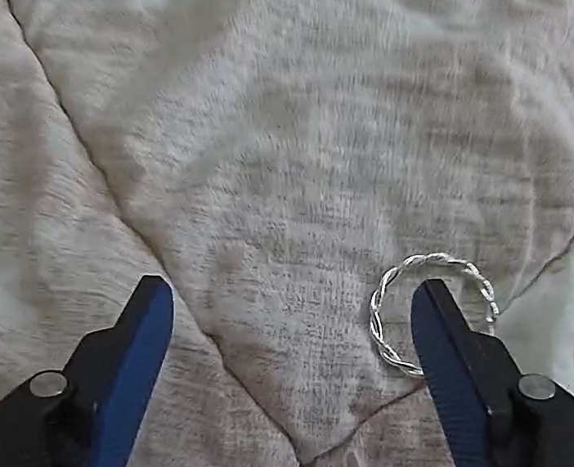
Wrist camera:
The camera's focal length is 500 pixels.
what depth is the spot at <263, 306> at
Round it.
0.15 meters
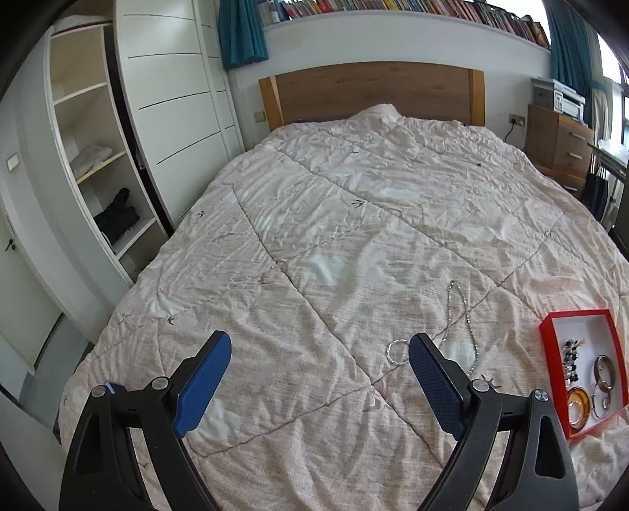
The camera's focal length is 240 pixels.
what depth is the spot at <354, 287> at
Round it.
0.40 meters
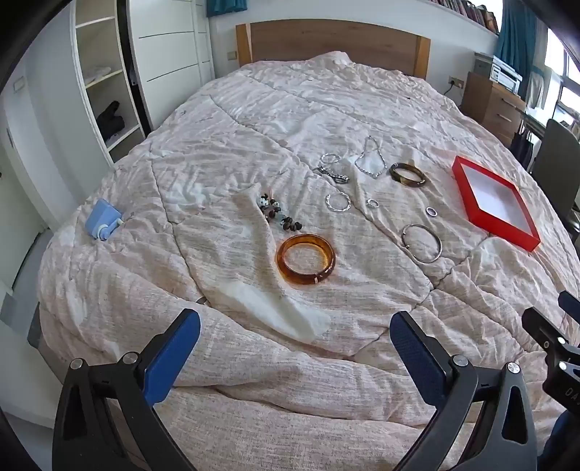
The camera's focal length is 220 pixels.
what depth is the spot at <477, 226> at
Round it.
0.30 meters
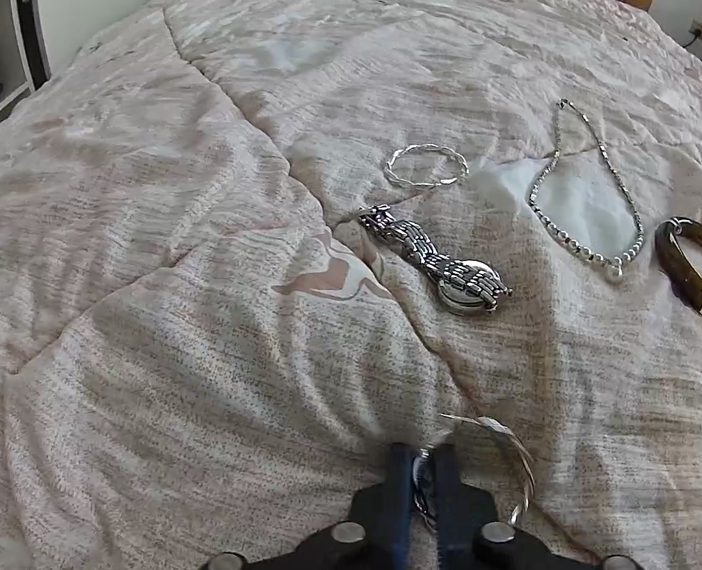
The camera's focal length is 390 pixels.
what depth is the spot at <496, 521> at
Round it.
0.07 meters
